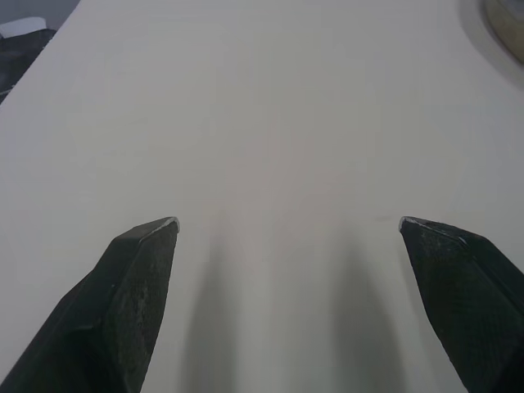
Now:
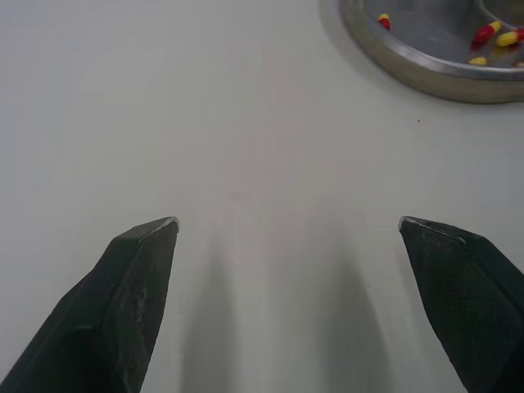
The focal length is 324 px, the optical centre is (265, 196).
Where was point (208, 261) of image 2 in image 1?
[364, 273]
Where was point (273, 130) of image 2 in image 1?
[423, 138]
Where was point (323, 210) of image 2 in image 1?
[494, 233]
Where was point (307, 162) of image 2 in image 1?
[468, 177]
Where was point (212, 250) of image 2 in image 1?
[367, 262]
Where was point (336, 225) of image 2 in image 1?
[512, 252]
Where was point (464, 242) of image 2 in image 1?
on the gripper
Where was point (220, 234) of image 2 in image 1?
[375, 245]
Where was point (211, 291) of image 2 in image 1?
[371, 307]
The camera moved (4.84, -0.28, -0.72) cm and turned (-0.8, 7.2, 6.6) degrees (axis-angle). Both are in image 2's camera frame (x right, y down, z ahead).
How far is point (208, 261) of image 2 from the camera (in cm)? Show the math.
Same point in image 1: (364, 273)
Lens distortion: small
Without the rotation = (364, 273) rotated by (0.8, -7.2, -6.6) degrees = (328, 257)
Shift in x = 328 - 208 = 120 px
Pixels from centre = 328 - 265 = 63 px
Depth = (focal length * move right - pixels from centre * move ahead) / shift = (324 * 4.84 - 63 * (-0.72)) / 120 = (1568.16 - (-45.36)) / 120 = 1613.52 / 120 = 13.4 cm
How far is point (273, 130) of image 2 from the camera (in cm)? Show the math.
Same point in image 1: (423, 138)
Lens distortion: small
Without the rotation = (423, 138) rotated by (0.8, -7.2, -6.6) degrees = (368, 122)
Shift in x = 368 - 273 = 95 px
Pixels from centre = 368 - 265 = 103 px
Depth = (focal length * move right - pixels from centre * move ahead) / shift = (324 * 4.84 - 103 * (-0.72)) / 95 = (1568.16 - (-74.16)) / 95 = 1642.32 / 95 = 17.3 cm
